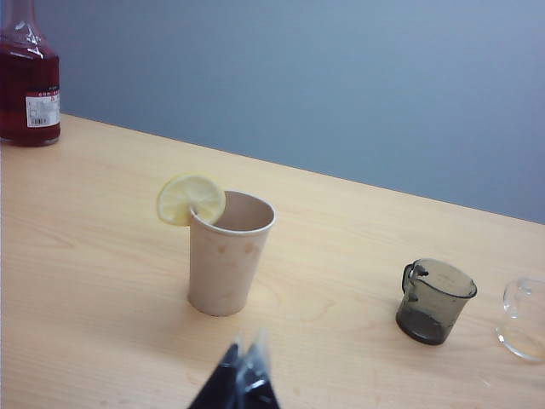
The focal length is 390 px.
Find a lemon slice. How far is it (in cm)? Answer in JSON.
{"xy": [188, 191], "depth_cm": 30.6}
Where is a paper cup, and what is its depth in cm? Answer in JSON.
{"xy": [226, 249], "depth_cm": 29.9}
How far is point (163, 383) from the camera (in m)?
0.27
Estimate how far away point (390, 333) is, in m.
0.37
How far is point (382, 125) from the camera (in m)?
0.69
